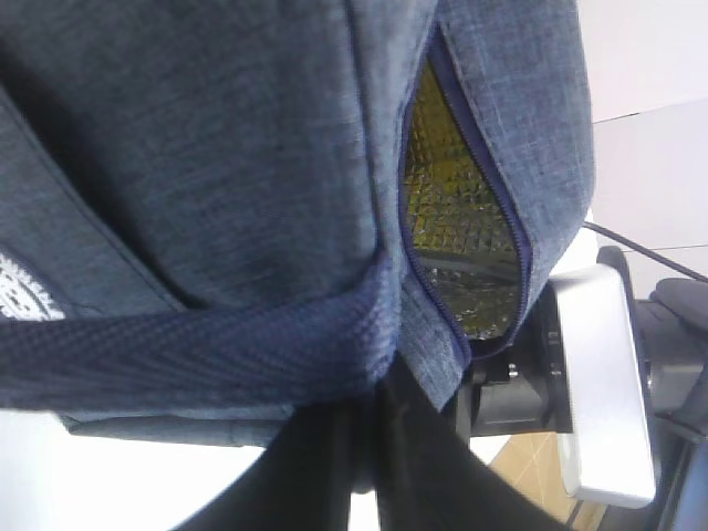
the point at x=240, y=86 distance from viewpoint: 3.3 inches
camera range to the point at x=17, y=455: 7.9 inches
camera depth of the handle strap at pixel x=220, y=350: 3.6 inches
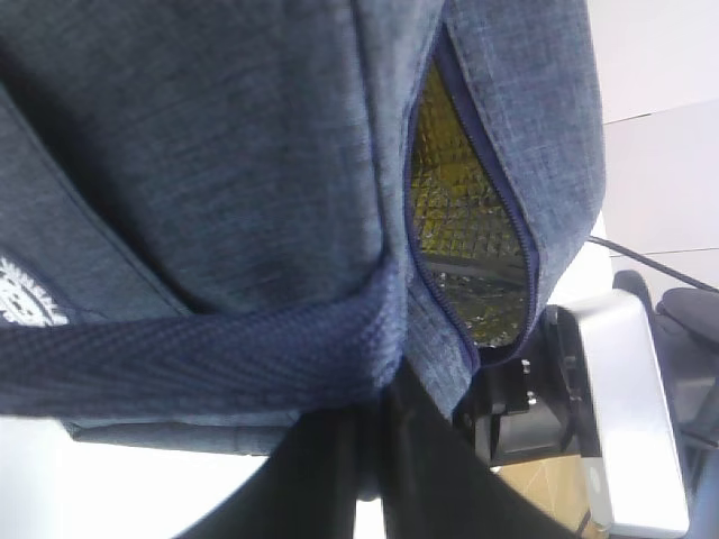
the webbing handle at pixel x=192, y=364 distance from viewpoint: 3.6 inches
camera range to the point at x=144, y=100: 3.5 inches
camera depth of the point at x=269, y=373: 3.6 inches
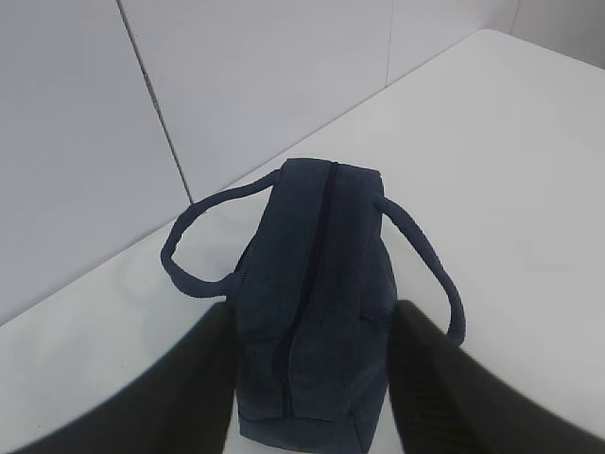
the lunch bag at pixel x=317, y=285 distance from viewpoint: 13.9 inches
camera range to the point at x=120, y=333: 20.0 inches
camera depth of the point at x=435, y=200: 24.4 inches
